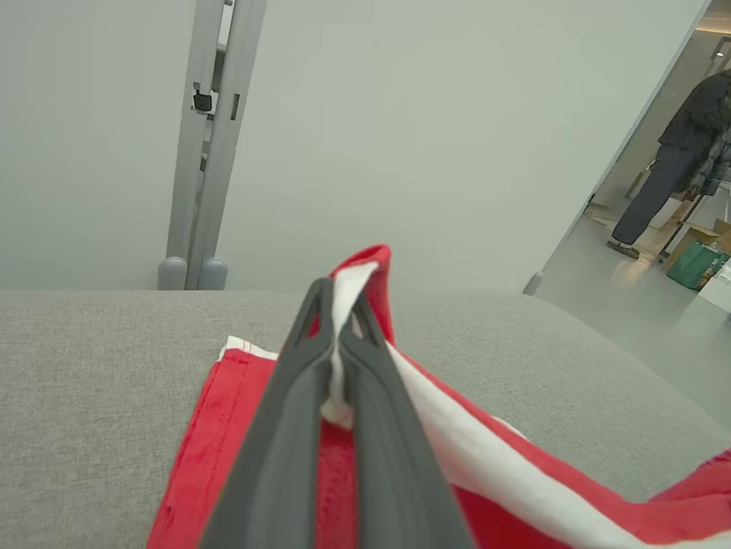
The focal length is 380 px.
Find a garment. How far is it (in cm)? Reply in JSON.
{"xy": [675, 158], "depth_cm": 269.7}
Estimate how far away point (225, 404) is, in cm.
22.7
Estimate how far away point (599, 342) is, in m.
0.517
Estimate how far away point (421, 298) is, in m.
0.458
